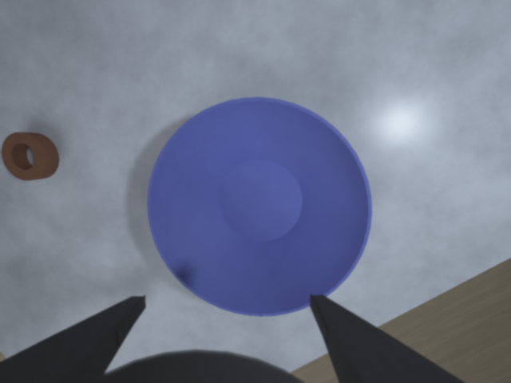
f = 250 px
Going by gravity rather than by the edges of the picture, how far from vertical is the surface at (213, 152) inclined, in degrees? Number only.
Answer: 44
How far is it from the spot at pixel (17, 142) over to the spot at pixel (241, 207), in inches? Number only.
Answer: 11.1
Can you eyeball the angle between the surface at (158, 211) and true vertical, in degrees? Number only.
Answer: 33
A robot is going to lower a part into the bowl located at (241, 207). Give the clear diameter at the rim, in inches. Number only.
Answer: 8.2
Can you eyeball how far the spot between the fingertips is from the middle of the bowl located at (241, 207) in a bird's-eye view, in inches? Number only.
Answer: 0.5
